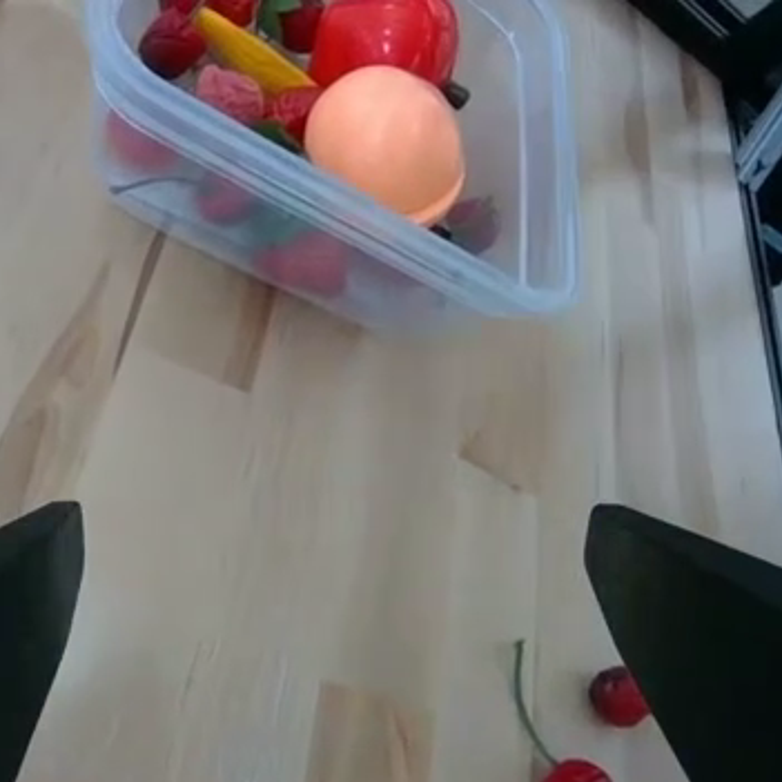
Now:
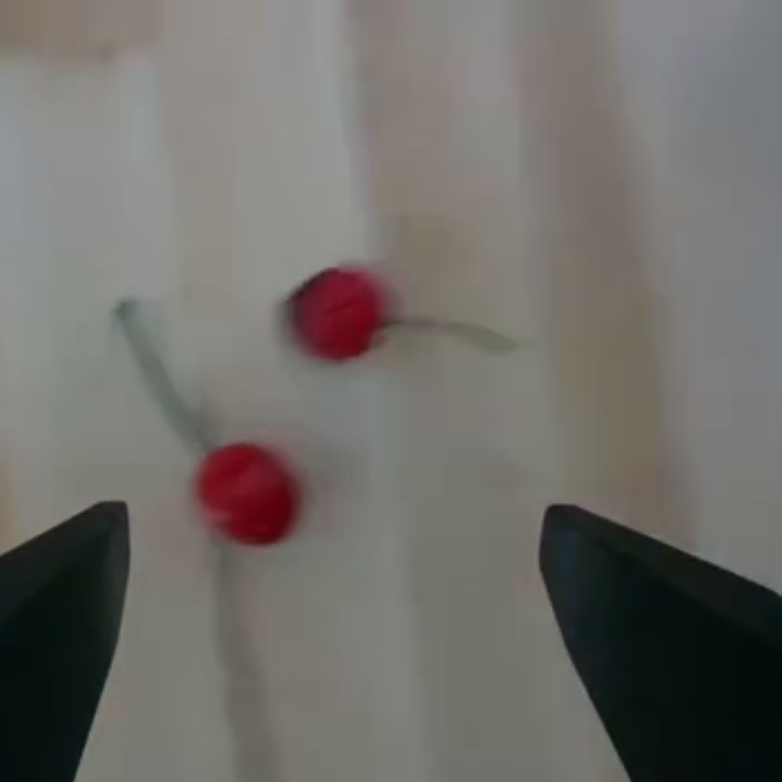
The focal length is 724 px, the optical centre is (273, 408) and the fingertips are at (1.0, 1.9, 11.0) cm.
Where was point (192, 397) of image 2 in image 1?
[530, 714]
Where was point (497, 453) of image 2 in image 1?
out of view
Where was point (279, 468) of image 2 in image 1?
out of view
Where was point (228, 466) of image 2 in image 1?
[580, 778]
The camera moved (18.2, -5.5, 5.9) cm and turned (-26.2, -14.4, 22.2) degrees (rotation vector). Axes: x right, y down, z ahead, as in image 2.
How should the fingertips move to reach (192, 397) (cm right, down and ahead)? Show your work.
Match in image 1: (530, 714)
Lens distortion: small
Corrected for the turn = (530, 714) rotated by (26.2, 14.4, -22.2) degrees = (782, 225)
Parallax in x = 782 - 192 = 590 px
Pixels from centre = 782 - 273 = 509 px
Depth = (focal length · move right - pixels from centre · move ahead) / parallax = (724 · 18.2 - 509 · 5.9) / 590 = (13176.8 - 3003.1) / 590 = 10173.7 / 590 = 17.2 cm
Right of the camera = (x - centre x) · depth / focal length = (192 - 273) · 17.2 / 724 = -1.9 cm
Down from the camera = (y - centre y) · depth / focal length = (397 - 408) · 17.2 / 724 = -0.3 cm
From the fingertips = (right, down, depth) - fingertips = (-1.9, -0.3, 17.2) - (1.0, 1.9, 11.0) = (-2.9, -2.2, 6.2) cm
Would the fingertips close on that exact spot? no
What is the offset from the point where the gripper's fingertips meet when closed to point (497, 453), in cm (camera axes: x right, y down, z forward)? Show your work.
Match in image 1: out of view, so can't triangulate
Estimated depth ≈ 18.0 cm
Right of the camera = (x - centre x) · depth / focal length = (497 - 273) · 18.0 / 724 = 5.6 cm
Down from the camera = (y - centre y) · depth / focal length = (453 - 408) · 18.0 / 724 = 1.1 cm
From the fingertips = (right, down, depth) - fingertips = (5.6, 1.1, 18.0) - (1.0, 1.9, 11.0) = (4.6, -0.8, 7.0) cm
Would the fingertips close on that exact spot? no
